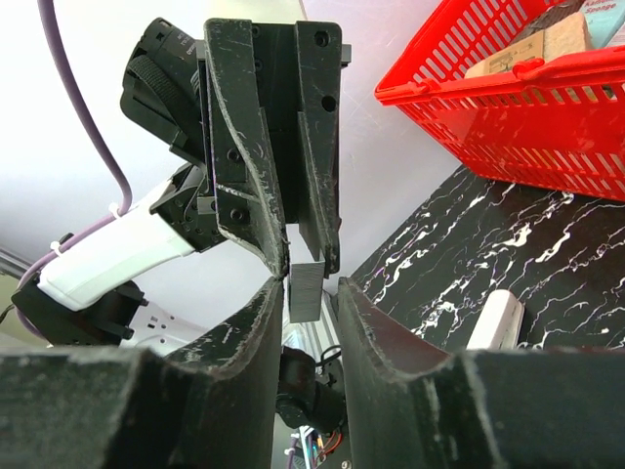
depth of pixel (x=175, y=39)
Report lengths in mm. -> It's roughly 248 mm from the lens.
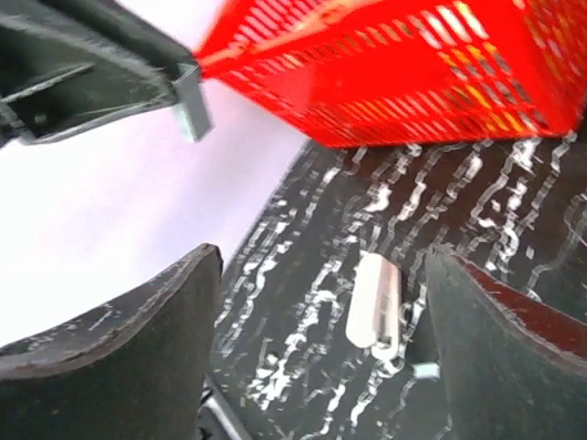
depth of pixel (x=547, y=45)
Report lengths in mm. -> It's roughly 399 mm from the lens.
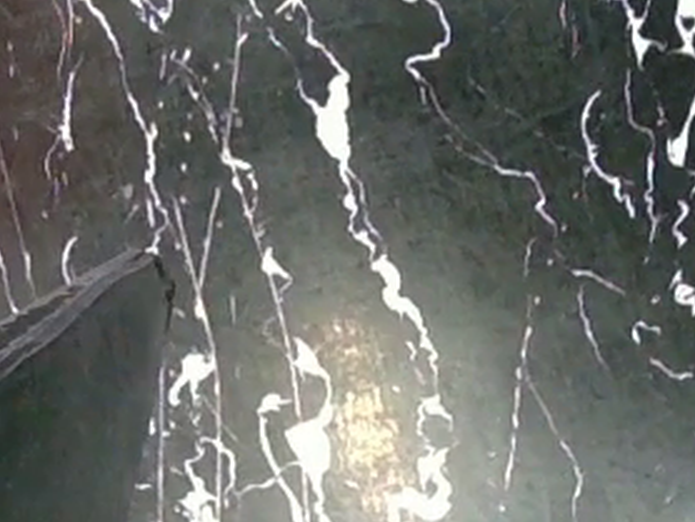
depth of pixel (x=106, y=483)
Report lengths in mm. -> It's roughly 131 mm from the lens.
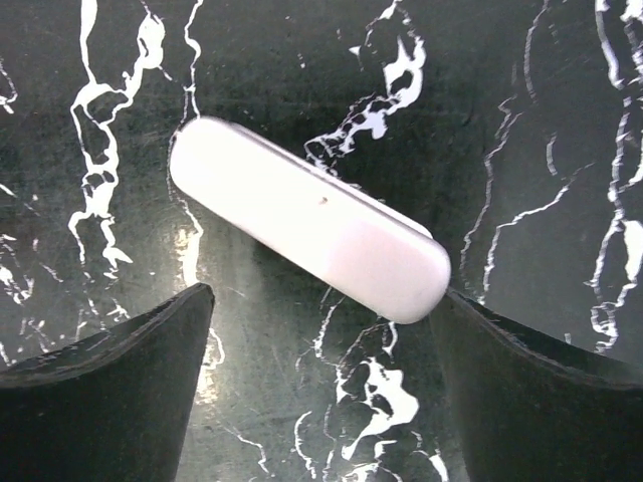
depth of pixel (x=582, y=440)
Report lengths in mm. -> It's roughly 63 mm from the lens.
